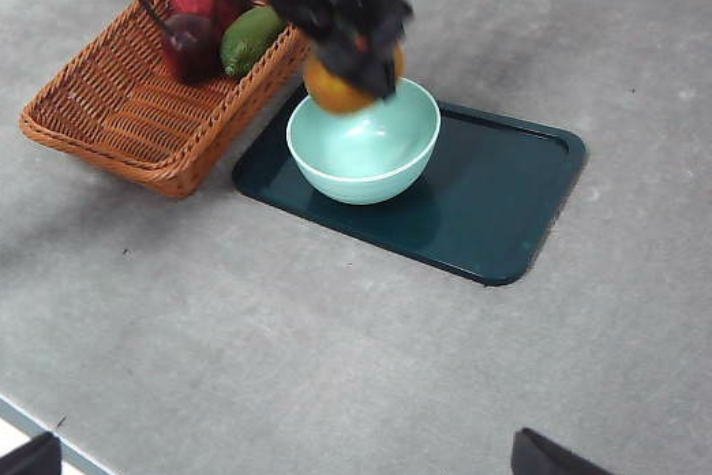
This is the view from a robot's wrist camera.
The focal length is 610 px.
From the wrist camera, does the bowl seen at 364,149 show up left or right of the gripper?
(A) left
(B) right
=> B
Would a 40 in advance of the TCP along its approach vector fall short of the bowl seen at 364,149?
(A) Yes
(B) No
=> B
